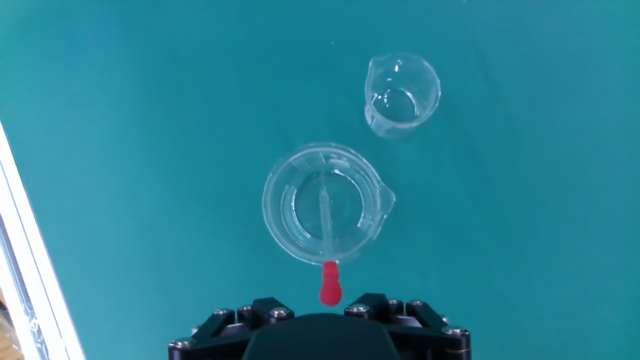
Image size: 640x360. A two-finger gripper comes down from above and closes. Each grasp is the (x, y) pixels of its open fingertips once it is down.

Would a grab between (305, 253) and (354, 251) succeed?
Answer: No

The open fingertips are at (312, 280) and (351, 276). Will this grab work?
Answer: Yes

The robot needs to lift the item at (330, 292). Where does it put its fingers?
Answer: [[307, 278], [356, 274]]

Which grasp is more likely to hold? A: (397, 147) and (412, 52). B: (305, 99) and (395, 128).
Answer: A

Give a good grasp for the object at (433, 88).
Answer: [[353, 78], [446, 111]]

